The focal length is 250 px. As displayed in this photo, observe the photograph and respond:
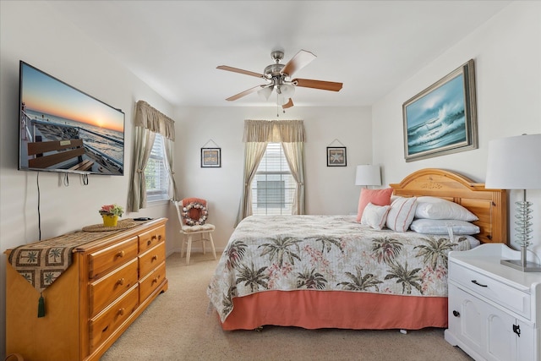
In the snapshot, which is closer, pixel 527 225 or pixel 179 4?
pixel 527 225

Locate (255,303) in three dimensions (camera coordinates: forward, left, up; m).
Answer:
(2.06, 0.12, -1.00)

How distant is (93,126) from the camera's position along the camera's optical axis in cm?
231

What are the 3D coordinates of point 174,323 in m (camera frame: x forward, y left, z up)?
(2.24, 0.84, -1.26)

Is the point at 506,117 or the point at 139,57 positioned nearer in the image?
the point at 506,117

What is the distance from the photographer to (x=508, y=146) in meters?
1.56

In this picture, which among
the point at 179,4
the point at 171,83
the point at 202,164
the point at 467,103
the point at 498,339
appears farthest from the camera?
the point at 202,164

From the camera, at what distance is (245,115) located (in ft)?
15.2

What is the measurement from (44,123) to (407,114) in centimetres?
383

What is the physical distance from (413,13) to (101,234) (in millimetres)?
3095

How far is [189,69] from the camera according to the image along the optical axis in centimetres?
313

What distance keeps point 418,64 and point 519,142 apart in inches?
76.0

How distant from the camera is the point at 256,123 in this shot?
4562 mm

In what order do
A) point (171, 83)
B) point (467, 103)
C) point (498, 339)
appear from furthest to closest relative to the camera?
point (171, 83), point (467, 103), point (498, 339)

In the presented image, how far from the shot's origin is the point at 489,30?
2.20 meters

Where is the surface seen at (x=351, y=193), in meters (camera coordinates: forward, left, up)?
(4.65, -1.47, -0.23)

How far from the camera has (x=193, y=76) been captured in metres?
3.33

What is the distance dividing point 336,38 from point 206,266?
132 inches

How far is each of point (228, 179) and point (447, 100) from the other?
11.0ft

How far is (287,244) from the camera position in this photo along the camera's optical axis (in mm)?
2111

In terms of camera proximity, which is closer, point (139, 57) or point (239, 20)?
point (239, 20)

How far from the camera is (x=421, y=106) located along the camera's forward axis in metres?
3.11

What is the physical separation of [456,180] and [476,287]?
3.78 feet
